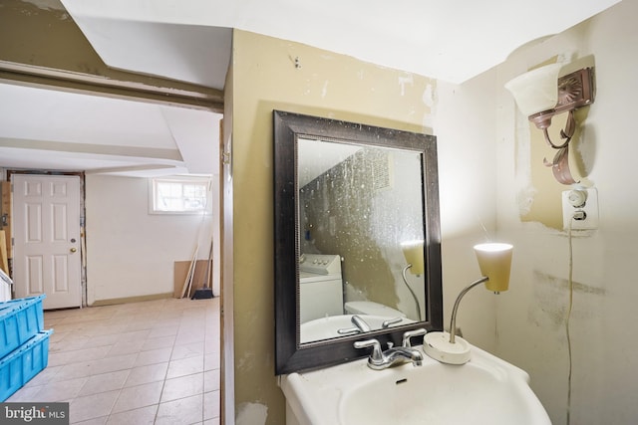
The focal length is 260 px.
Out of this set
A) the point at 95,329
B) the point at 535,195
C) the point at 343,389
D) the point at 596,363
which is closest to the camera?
the point at 343,389

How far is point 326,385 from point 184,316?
3.52m

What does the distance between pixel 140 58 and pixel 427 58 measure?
1105 millimetres

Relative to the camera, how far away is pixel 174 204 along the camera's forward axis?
4.49 metres

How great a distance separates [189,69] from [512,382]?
1.60 meters

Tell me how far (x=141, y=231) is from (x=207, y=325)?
6.83 feet

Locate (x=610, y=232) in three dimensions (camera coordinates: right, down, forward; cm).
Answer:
(97, 7, 87)

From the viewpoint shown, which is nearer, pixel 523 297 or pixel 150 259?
pixel 523 297

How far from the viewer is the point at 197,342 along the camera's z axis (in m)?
2.85

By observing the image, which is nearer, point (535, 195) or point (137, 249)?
point (535, 195)

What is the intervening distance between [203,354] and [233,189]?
248cm

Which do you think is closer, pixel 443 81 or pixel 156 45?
pixel 156 45

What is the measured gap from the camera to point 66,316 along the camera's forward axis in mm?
3564

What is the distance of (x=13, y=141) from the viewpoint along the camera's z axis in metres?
2.57

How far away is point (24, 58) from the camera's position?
96 centimetres

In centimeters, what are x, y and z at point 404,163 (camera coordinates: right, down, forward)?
(35, -20, 108)

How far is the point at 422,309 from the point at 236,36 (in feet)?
3.99

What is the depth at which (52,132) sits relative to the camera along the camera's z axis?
8.36ft

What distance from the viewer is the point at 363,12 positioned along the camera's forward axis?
2.61ft

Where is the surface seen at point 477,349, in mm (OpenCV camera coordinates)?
(588, 512, 975)

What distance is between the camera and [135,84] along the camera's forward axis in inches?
44.1

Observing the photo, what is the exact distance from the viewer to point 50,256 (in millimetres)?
3752

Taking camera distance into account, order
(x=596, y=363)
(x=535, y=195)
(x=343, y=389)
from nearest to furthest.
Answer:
(x=343, y=389), (x=596, y=363), (x=535, y=195)
